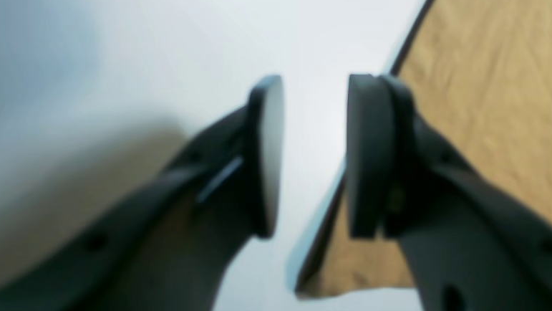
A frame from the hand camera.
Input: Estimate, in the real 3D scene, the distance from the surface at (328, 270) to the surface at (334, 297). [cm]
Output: Approximately 1.7 cm.
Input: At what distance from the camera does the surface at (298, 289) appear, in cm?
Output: Approximately 19.1 cm.
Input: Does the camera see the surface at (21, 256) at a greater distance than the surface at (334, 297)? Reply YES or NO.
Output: NO.
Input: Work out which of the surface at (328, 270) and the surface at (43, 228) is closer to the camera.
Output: The surface at (43, 228).
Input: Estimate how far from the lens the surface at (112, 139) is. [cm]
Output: Approximately 13.4 cm.
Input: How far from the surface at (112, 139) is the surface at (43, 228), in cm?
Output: Approximately 3.3 cm.
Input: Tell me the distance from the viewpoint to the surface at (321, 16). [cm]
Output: Approximately 16.1 cm.
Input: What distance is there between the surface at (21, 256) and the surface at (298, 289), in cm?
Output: Approximately 11.2 cm.
